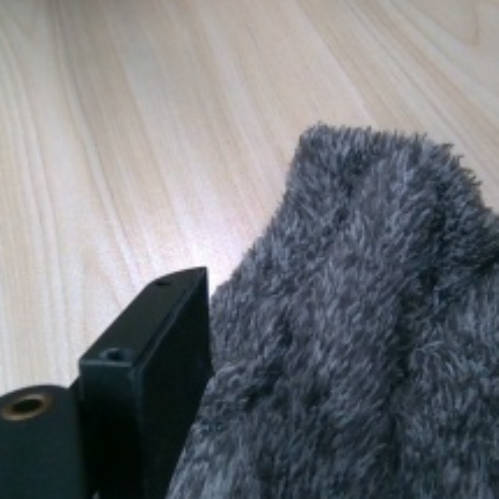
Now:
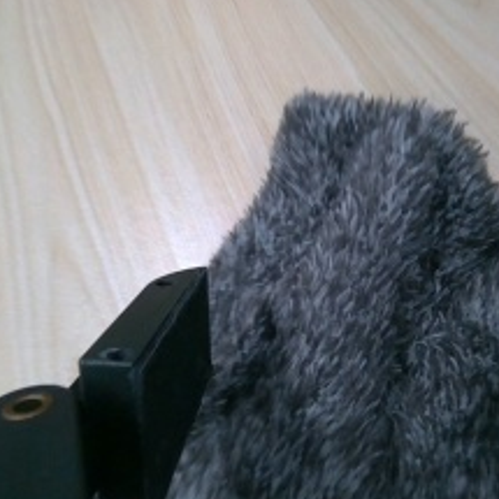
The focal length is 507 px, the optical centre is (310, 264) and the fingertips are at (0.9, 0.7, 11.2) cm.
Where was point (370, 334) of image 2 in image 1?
[375, 341]
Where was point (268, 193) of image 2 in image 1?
[284, 215]
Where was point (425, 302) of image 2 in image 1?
[425, 314]
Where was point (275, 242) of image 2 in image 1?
[290, 259]
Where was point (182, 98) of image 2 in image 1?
[204, 125]
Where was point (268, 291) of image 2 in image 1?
[285, 303]
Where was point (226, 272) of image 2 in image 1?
[246, 285]
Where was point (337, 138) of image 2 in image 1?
[347, 166]
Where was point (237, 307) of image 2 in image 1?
[257, 317]
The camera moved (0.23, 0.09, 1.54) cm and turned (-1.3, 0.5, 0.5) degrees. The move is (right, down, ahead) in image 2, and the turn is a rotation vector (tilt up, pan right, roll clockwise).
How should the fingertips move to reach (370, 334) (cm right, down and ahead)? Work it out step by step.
Same point in image 1: (375, 341)
Lens distortion: small
With the camera's turn undone = (375, 341) rotated by (1.3, -0.5, -0.5) degrees = (371, 329)
Parallax in y = 329 − 334 = -5 px, too small to triangulate
Depth by eye ≈ 10.5 cm
Right of the camera = (x − centre x) × depth ÷ focal length = (370 − 310) × 10.5 ÷ 507 = 1.2 cm
Down from the camera = (y − centre y) × depth ÷ focal length = (334 − 264) × 10.5 ÷ 507 = 1.4 cm
From the fingertips = (right, down, depth) − fingertips = (1.2, 1.4, 10.5) − (0.9, 0.7, 11.2) = (0.3, 0.7, -0.7) cm
If I closed now, would that point be between the fingertips? yes
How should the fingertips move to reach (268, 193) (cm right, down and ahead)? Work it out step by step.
Same point in image 1: (284, 215)
Lens distortion: small
With the camera's turn undone = (284, 215) rotated by (1.3, -0.5, -0.5) degrees = (279, 204)
Parallax in x = 279 − 268 = 11 px
Pixels from centre = 279 − 310 = -31 px
Depth = (focal length × move right − pixels from centre × move ahead) ÷ parallax = (507 × 0.23 − (-31) × 1.54) ÷ 11 = (116.61 − (-47.74)) ÷ 11 = 164.35 ÷ 11 = 14.9 cm
Right of the camera = (x − centre x) × depth ÷ focal length = (268 − 310) × 14.9 ÷ 507 = -1.2 cm
Down from the camera = (y − centre y) × depth ÷ focal length = (193 − 264) × 14.9 ÷ 507 = -2.1 cm
From the fingertips = (right, down, depth) − fingertips = (-1.2, -2.1, 14.9) − (0.9, 0.7, 11.2) = (-2.1, -2.8, 3.7) cm
If I closed now, would that point be between the fingertips? no
